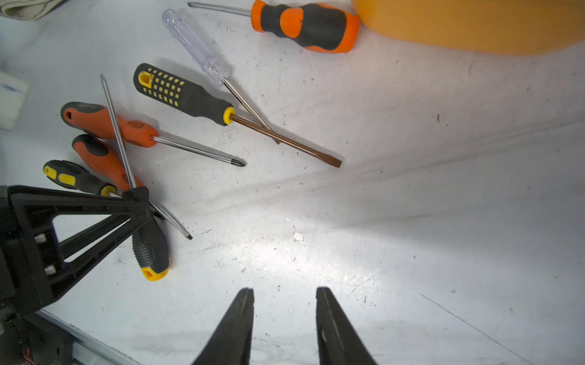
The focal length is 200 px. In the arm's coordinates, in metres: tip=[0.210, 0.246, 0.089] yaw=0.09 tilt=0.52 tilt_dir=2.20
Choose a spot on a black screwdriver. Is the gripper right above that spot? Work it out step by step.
Black screwdriver: at (148, 244)
Spot straight below the gripper: (311, 245)
Offset right in the picture ~ -0.151 m
Offset up in the picture ~ -0.006 m
Picture right, in the arm's axes = (cos(yaw), sin(yaw)) = (cos(0.09), sin(0.09)) = (0.996, 0.090)
Picture up, in the arm's axes = (-sin(yaw), cos(yaw)) = (-0.090, 0.996)
Move = offset right * picture right + offset up * picture up = -0.151 * (0.996, 0.090) + (-0.006) * (-0.090, 0.996) = (-0.150, -0.020) m
Target = tip + move = (0.210, 0.246) + (-0.150, -0.020) = (0.060, 0.226) m
Distance to move = sqrt((-0.150)**2 + (-0.020)**2) = 0.151 m
Lined up (within 0.02 m)? 0.151 >= 0.02, so no
